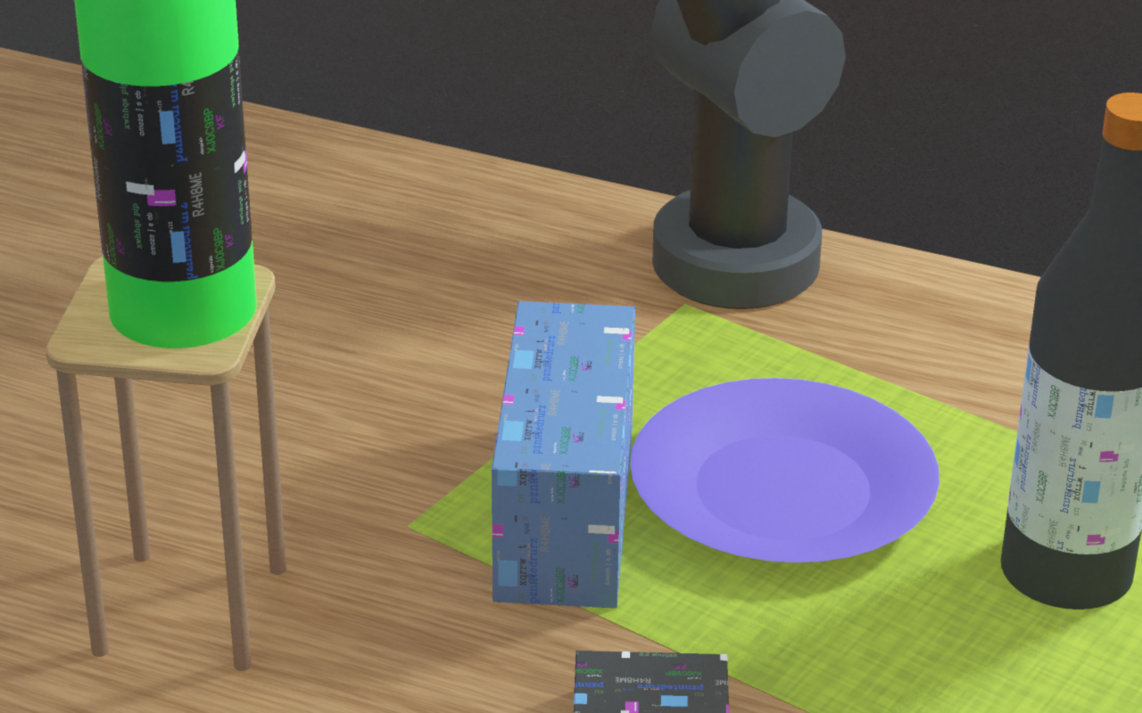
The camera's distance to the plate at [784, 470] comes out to 1.55 m.
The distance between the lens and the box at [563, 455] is 1.41 m.
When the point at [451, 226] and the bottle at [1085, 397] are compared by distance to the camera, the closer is the bottle at [1085, 397].
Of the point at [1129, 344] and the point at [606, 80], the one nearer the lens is the point at [1129, 344].
